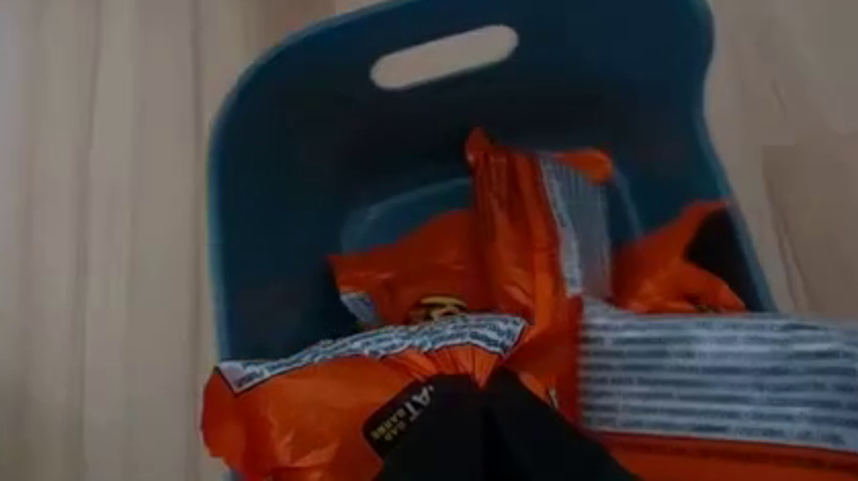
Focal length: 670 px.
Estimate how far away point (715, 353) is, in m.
0.113
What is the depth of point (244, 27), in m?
0.222
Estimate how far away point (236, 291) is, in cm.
13.7
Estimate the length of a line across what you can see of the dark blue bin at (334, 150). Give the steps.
Physical size ≈ 10.8 cm
Edges: (212, 218), (711, 52)
Apparent size = √((711 - 212)² + (218 - 52)²) = 526 px
